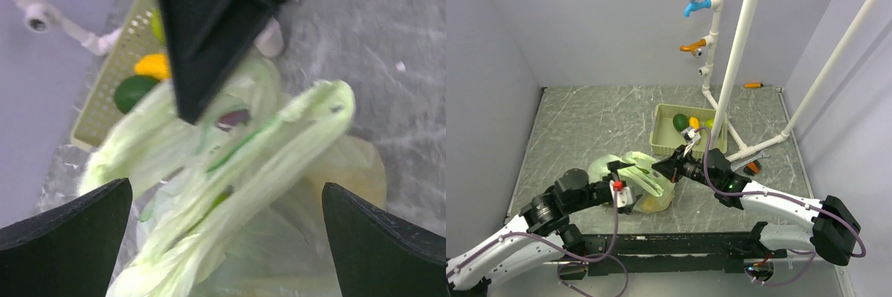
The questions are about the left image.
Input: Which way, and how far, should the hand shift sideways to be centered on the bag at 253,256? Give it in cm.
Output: About 1.7 centimeters right, I think.
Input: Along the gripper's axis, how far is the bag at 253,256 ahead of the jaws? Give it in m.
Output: Around 0.023 meters to go.
